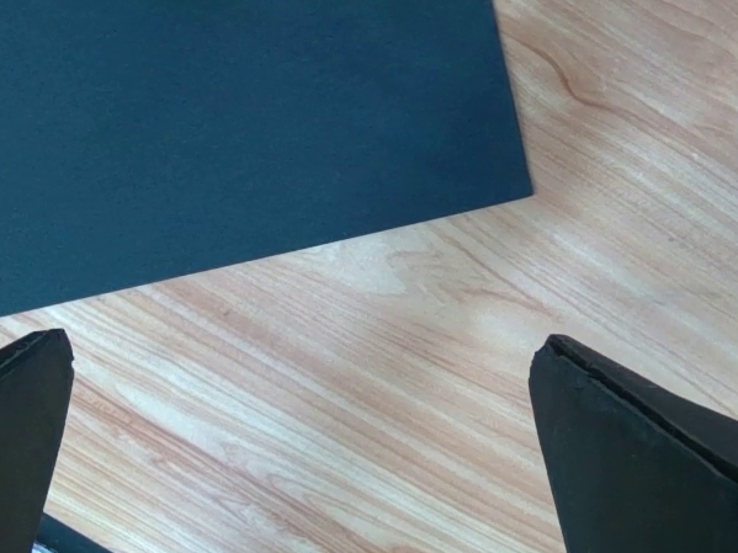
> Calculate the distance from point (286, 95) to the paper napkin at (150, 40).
Approximately 45 mm.
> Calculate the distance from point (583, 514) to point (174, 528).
Approximately 228 mm.
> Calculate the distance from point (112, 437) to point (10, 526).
Approximately 188 mm.
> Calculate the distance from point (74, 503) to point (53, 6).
Approximately 194 mm.
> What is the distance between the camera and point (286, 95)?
Approximately 242 mm.
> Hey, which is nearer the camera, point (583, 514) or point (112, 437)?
Point (583, 514).
